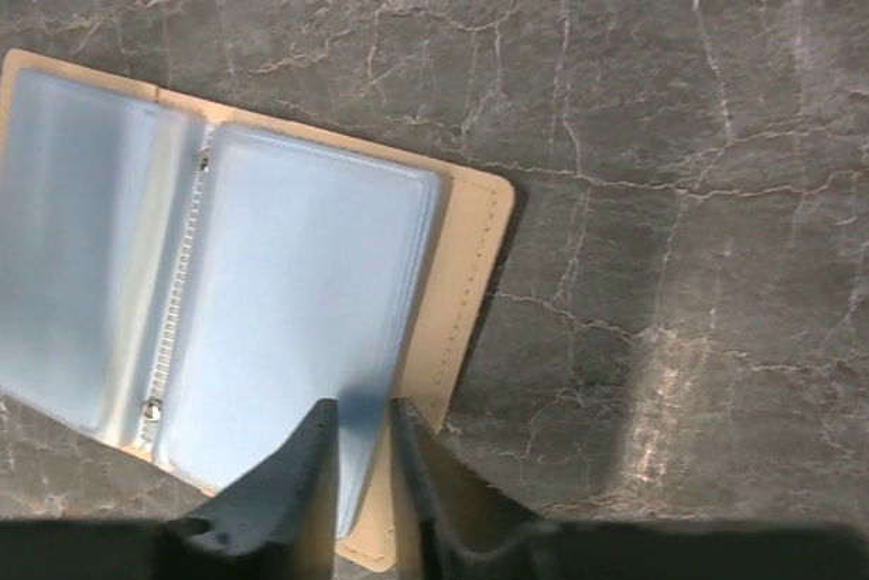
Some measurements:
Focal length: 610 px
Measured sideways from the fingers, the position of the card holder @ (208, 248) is 4.2 centimetres left.
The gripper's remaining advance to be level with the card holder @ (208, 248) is 4.1 centimetres.
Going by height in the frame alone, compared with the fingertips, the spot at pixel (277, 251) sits higher.
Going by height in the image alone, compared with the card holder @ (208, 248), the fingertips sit lower.
